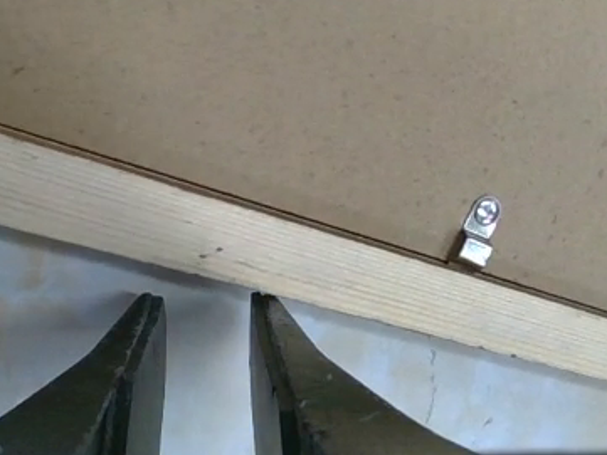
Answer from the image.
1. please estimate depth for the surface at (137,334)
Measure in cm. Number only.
11.7
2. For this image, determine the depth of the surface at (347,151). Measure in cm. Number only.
14.9
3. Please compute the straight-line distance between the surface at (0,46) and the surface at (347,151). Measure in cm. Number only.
7.0
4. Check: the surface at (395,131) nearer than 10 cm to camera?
No.
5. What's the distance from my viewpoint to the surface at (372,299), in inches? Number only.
5.9
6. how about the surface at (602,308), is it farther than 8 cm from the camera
Yes.
